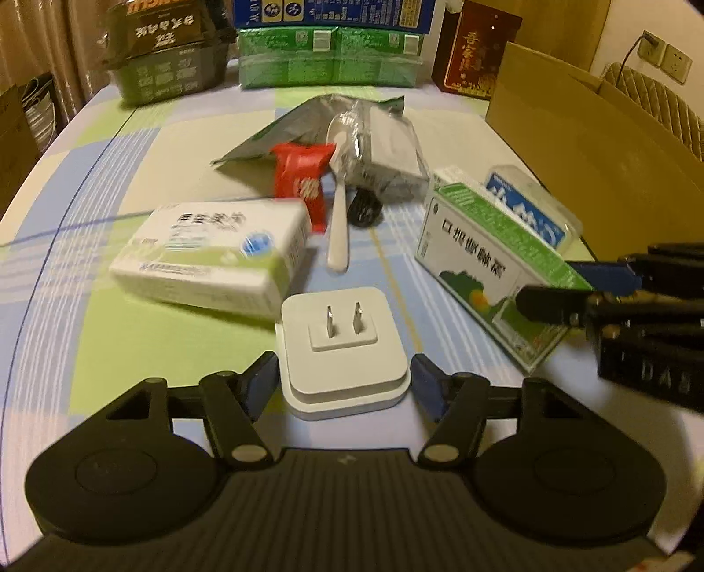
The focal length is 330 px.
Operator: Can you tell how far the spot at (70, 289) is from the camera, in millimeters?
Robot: 177 mm.
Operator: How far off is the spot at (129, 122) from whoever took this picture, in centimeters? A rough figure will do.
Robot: 33 cm.
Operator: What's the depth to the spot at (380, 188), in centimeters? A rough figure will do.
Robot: 23 cm.
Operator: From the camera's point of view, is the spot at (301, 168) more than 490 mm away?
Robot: No.
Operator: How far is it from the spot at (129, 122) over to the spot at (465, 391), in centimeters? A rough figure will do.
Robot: 47 cm.
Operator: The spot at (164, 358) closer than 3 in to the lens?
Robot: No.
